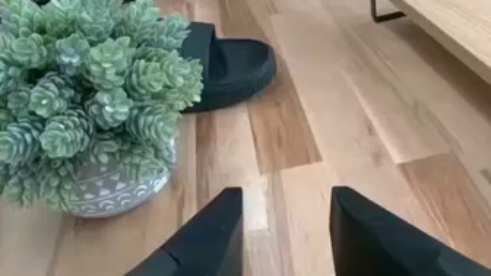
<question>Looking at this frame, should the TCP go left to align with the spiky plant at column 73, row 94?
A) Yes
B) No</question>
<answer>A)</answer>
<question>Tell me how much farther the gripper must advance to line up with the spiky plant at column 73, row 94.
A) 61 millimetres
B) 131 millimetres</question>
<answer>B)</answer>
